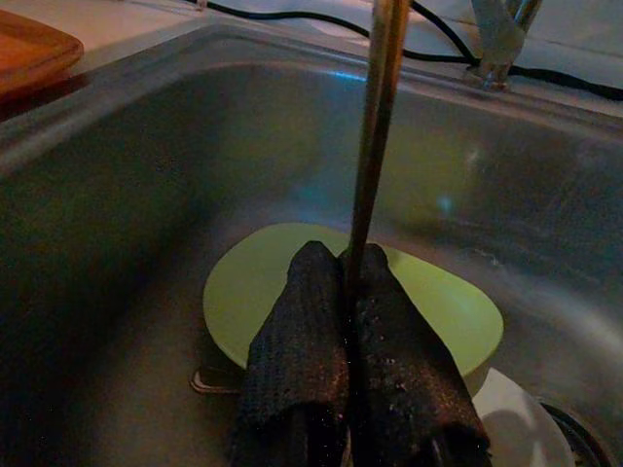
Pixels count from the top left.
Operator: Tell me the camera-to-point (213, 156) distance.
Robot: Estimated at 31 centimeters.
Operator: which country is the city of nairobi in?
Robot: kenya
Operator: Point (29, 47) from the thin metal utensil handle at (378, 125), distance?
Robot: roughly 25 centimeters
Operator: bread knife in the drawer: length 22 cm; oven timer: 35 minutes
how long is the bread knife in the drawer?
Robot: 22 cm
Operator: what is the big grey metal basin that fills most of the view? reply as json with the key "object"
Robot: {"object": "sink"}
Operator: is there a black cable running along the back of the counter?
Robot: yes, a black cable runs along the back of the counter.
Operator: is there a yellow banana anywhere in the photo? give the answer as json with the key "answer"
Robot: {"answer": "no"}
